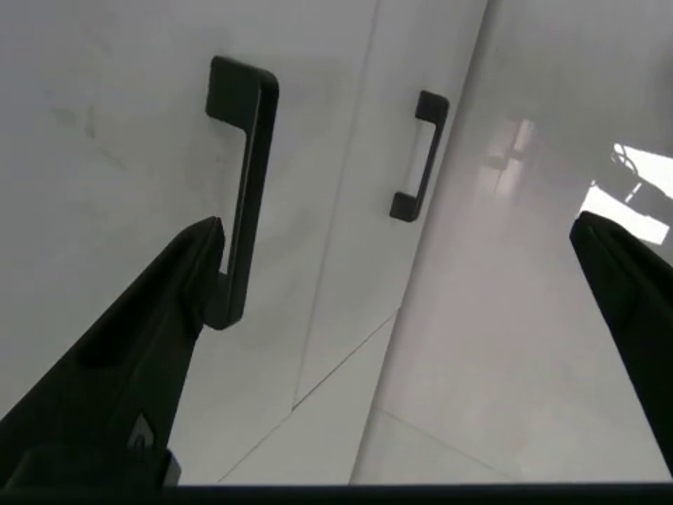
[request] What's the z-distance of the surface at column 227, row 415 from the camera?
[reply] It's 261 mm away.
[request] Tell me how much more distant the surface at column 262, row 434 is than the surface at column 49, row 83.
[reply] Close to 174 mm.
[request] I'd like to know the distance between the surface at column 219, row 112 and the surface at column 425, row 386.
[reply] Close to 570 mm.
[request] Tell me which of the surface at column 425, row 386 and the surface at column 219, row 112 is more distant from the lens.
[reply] the surface at column 425, row 386
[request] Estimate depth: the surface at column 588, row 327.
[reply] Roughly 524 mm.
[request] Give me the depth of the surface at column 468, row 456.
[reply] Approximately 641 mm.
